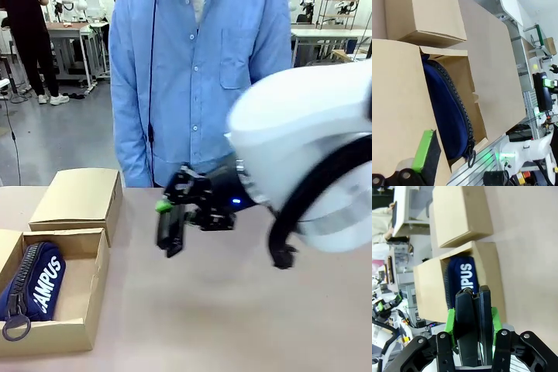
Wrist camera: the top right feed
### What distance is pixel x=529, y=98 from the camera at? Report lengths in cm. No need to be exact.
208

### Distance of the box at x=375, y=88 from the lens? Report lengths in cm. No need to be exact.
23

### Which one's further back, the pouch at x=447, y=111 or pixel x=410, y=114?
pouch at x=447, y=111

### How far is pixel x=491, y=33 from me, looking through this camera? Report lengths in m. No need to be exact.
0.94

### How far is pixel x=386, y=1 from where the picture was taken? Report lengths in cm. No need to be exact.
38

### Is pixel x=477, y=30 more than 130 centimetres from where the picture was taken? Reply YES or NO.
NO

